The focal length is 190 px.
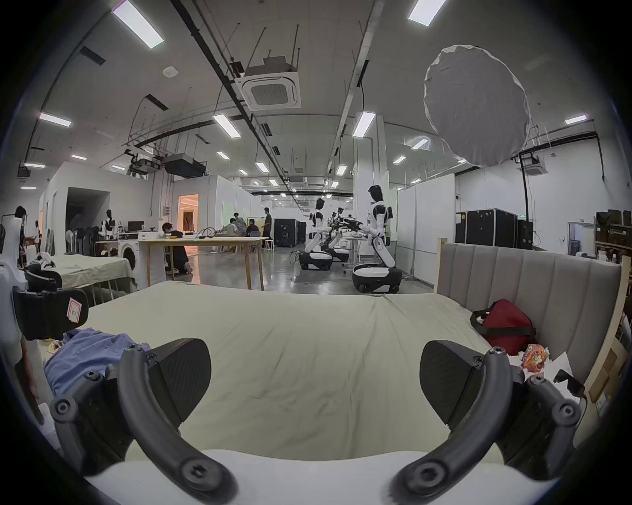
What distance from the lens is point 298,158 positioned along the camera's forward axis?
333.20 inches

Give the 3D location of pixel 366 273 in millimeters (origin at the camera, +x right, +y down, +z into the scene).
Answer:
(694, 291, 2501)

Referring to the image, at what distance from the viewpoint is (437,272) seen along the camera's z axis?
1091mm

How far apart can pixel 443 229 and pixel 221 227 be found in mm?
7333

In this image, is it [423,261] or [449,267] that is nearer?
[449,267]

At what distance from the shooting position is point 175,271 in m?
2.98

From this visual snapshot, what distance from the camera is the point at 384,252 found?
2572 mm

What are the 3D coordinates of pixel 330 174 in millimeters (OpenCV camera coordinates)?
(690, -3791, 8540)

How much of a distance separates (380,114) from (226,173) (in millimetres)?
7391

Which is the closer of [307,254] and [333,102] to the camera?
[307,254]

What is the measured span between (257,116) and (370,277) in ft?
22.22

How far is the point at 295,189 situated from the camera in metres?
8.63

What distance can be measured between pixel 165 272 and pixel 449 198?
4.56 metres

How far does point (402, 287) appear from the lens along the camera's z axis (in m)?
2.76

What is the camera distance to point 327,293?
8.379 feet

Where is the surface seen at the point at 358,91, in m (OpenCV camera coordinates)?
(1.200, -4.557, 3.889)

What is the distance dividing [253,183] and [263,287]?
24.606 ft

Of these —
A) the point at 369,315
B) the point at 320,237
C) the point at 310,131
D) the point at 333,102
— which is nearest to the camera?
the point at 369,315

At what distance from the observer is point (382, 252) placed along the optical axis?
2.58 m

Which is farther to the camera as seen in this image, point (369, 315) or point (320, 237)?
point (320, 237)

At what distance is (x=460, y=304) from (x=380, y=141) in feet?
21.18

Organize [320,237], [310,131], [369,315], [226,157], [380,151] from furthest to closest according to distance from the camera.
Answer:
[226,157], [310,131], [380,151], [320,237], [369,315]

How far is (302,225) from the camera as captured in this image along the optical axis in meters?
8.49
